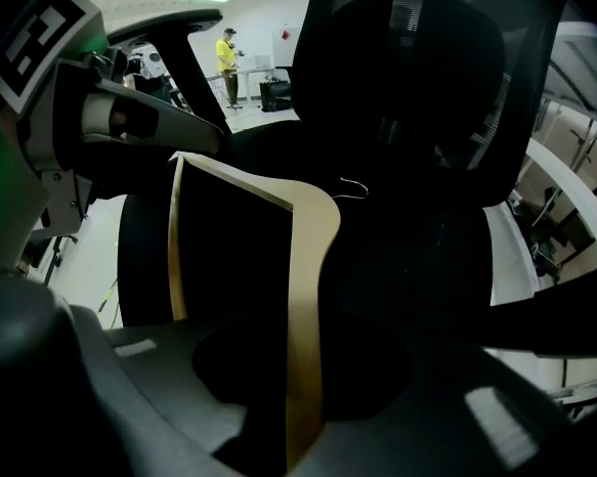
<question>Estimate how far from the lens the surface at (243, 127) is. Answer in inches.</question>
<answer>About 64.7in.</answer>
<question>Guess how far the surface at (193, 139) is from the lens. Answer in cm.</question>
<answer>About 7.9cm.</answer>
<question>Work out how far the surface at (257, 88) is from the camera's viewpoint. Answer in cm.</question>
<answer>About 233.5cm.</answer>
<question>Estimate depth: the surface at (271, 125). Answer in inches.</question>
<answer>About 11.1in.</answer>
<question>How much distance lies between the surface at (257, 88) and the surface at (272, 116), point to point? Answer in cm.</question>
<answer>About 157.7cm.</answer>
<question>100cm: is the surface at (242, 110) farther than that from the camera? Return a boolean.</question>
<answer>True</answer>
